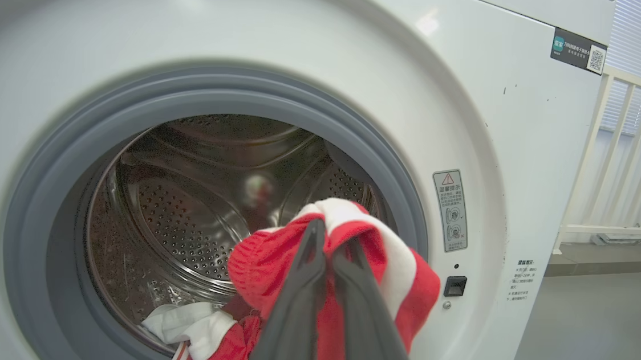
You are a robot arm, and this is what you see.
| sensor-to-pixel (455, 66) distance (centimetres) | 19.2 |
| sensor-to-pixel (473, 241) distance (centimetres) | 25.4 |
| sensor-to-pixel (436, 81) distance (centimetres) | 20.1 |
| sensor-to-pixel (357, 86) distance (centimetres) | 19.3 |
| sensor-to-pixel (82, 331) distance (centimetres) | 24.0 |
